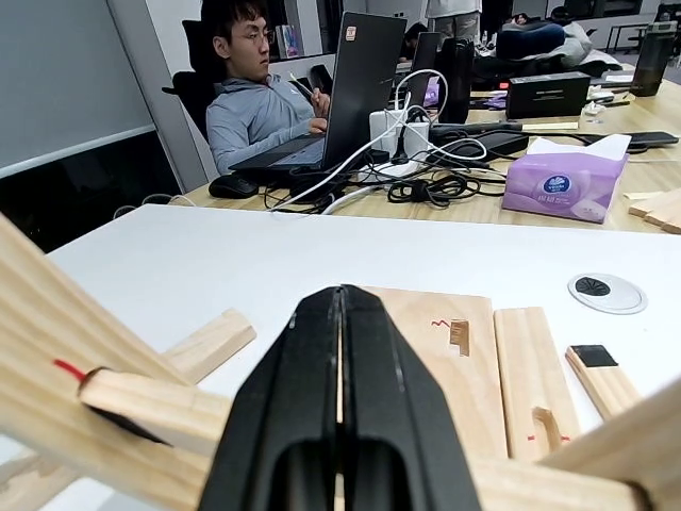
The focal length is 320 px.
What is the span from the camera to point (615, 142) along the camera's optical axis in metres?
0.378

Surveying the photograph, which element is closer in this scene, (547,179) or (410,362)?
(410,362)

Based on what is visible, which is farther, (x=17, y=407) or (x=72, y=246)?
(x=72, y=246)

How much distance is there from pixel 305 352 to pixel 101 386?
7.5 centimetres

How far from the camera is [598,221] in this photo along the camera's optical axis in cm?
36.1

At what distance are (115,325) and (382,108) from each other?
28.22 inches

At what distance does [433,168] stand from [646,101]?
0.586 metres

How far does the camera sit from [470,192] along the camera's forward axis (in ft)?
1.589

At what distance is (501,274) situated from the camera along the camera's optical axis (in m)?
0.290

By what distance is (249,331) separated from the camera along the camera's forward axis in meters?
0.267

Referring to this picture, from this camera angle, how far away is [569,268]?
0.282m

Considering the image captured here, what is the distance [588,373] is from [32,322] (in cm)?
27.0

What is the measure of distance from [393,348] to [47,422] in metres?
0.099

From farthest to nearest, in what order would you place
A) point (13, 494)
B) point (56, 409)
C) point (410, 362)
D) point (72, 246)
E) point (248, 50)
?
1. point (248, 50)
2. point (72, 246)
3. point (13, 494)
4. point (56, 409)
5. point (410, 362)

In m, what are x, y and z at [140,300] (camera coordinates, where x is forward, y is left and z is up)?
(0.344, 0.212, -0.028)

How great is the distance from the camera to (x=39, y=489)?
188 millimetres

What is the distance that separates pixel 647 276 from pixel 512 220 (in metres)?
0.159

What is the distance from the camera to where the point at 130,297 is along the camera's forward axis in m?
0.352

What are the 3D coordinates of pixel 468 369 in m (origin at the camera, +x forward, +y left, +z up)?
(0.195, -0.077, -0.058)

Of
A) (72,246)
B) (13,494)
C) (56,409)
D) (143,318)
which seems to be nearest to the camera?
(56,409)

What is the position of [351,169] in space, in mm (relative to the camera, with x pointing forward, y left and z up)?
(611, -21, 198)

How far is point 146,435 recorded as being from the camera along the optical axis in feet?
0.328

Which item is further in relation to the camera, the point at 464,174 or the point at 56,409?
the point at 464,174
